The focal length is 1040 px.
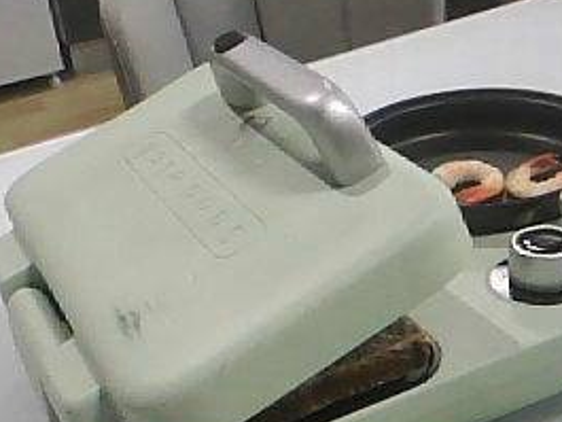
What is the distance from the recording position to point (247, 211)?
0.464 meters

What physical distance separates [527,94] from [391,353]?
0.285 m

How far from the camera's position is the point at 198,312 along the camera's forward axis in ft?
1.381

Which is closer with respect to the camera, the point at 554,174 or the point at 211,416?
the point at 211,416

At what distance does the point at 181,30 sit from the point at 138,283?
0.982 metres

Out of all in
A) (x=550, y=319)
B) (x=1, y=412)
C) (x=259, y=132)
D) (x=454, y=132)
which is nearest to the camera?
(x=550, y=319)

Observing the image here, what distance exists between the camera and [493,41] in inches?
39.20

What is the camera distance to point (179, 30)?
138.9cm

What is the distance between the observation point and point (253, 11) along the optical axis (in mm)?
1465

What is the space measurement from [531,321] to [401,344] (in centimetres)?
7.0

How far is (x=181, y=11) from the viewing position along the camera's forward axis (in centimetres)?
140.0

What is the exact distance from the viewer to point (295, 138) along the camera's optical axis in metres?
0.495

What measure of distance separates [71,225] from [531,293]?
22.6 cm

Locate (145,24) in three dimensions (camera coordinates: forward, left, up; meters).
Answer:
(1.327, 0.172, 0.236)

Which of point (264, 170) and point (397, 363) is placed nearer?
point (397, 363)

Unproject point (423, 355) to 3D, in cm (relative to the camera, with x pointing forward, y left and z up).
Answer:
(44.9, -6.1, -6.2)

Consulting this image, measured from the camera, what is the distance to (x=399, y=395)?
439 millimetres

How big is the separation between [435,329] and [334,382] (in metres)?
0.071

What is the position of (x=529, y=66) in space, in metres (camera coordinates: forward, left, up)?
(0.928, -0.217, 0.126)

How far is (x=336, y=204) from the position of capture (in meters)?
0.442

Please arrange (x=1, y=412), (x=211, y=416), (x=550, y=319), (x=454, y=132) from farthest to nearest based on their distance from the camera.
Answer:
(x=454, y=132)
(x=1, y=412)
(x=550, y=319)
(x=211, y=416)

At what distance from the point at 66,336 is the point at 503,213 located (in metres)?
0.230

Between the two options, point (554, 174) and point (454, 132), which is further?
point (454, 132)
